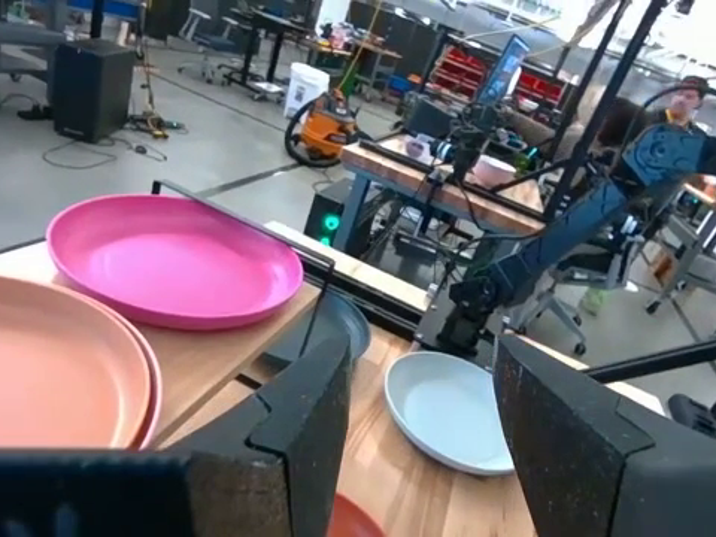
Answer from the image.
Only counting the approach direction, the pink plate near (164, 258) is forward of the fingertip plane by 29.1 centimetres.
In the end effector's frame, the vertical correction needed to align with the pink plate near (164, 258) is 7.3 centimetres down.
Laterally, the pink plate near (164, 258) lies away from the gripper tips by 19.8 centimetres left.
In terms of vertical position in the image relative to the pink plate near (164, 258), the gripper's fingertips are further down.
